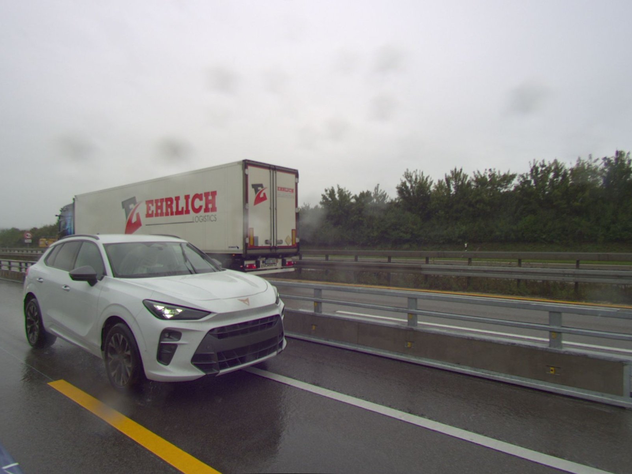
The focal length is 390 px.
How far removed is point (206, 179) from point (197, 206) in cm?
102

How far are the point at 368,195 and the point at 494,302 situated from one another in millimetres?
36286

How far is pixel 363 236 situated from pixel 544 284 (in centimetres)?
3191

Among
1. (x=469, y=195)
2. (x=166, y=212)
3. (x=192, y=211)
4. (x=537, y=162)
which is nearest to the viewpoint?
(x=192, y=211)

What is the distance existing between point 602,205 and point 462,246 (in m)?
10.5

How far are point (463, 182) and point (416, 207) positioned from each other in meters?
4.86

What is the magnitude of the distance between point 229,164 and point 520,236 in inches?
1155

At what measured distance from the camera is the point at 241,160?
11.9m

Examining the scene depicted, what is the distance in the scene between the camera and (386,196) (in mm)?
44452

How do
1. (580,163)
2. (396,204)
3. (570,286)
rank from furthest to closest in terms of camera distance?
(396,204), (580,163), (570,286)

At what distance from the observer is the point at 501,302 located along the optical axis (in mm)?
9735

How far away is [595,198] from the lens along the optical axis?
32.3 metres

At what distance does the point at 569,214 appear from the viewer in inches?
1320

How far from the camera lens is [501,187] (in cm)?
3603

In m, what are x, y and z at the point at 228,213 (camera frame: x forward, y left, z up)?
(12.57, 2.86, 0.75)

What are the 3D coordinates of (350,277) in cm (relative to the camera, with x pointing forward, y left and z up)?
(1486, -126, -149)

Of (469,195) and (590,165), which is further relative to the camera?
(469,195)

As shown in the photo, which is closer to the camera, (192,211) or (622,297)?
(622,297)

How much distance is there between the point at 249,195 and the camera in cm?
1195

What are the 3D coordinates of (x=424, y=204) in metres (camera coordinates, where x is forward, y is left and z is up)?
(40.22, -10.75, 3.23)

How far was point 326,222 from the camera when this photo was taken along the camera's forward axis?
518 inches

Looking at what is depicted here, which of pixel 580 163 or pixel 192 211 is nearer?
pixel 192 211

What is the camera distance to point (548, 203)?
3489 centimetres
